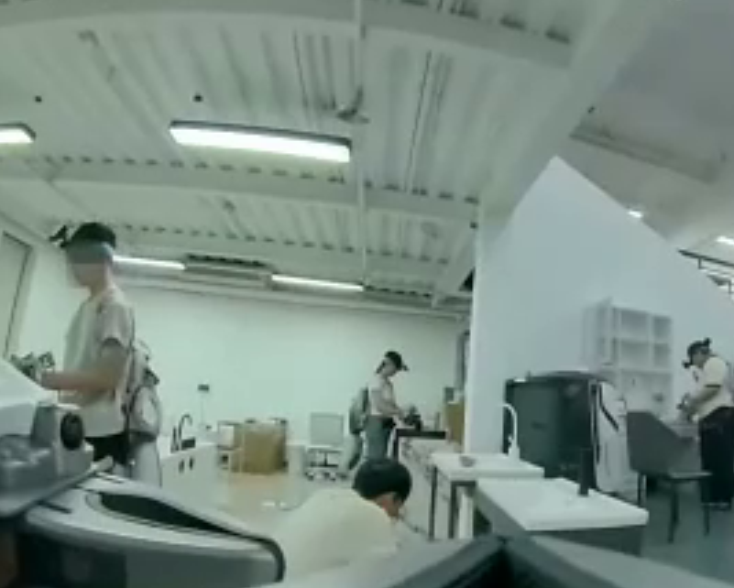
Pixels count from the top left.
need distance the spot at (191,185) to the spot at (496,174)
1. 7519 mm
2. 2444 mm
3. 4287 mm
2
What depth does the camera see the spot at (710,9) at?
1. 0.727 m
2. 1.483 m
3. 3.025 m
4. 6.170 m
3
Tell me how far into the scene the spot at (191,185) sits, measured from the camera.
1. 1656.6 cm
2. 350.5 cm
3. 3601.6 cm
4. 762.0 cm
2
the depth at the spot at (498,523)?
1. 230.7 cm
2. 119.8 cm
2
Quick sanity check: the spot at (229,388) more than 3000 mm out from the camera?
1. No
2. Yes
2
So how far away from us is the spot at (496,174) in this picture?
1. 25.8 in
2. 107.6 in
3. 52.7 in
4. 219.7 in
2
